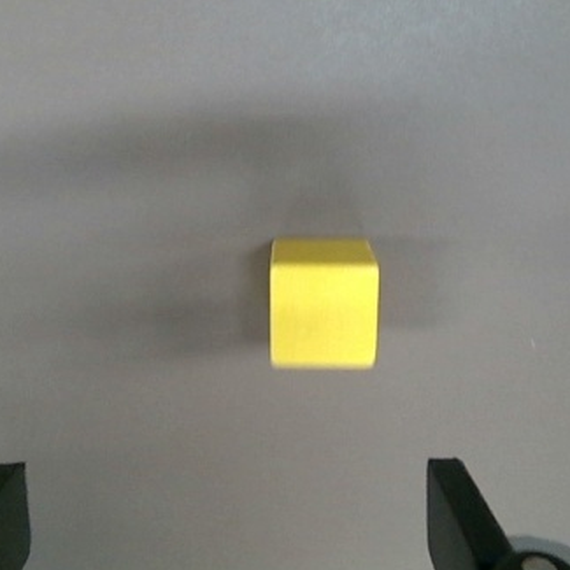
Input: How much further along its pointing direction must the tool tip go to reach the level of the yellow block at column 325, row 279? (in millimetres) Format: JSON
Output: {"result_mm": 155}
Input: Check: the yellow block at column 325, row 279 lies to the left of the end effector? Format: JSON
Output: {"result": false}
